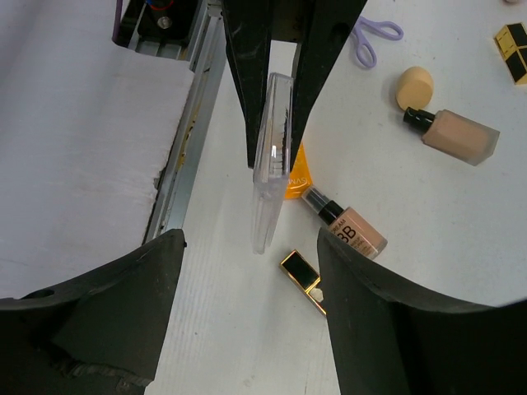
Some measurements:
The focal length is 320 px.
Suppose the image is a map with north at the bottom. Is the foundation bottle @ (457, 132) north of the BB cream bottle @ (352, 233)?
No
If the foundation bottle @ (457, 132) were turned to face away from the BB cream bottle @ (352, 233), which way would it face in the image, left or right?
Right
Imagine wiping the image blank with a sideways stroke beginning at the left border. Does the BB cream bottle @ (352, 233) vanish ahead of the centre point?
No
